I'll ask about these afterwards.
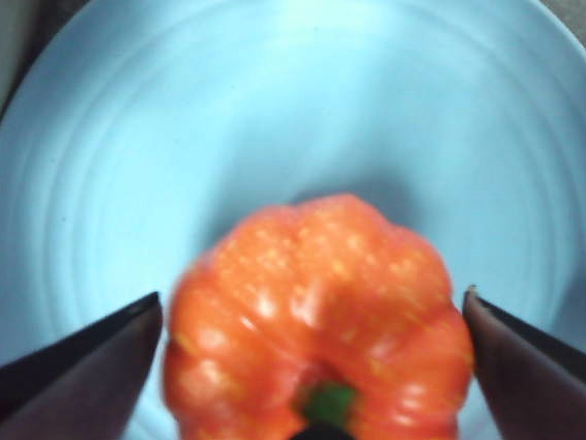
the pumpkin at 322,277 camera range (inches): 4.2
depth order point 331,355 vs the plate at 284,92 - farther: plate at 284,92
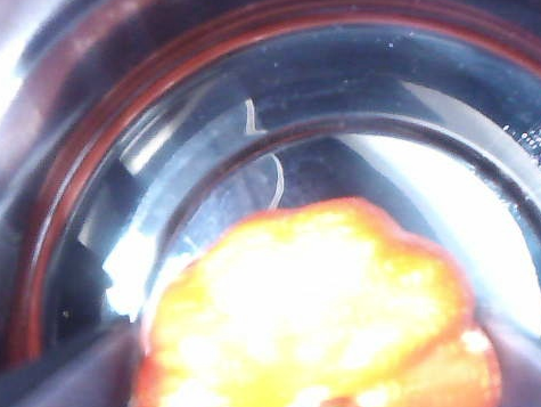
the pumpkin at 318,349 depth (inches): 4.0
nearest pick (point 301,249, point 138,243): point 301,249
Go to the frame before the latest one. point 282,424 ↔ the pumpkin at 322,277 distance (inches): 1.3
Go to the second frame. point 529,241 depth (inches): 6.3
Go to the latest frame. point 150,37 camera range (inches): 5.4
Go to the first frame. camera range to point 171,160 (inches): 6.4
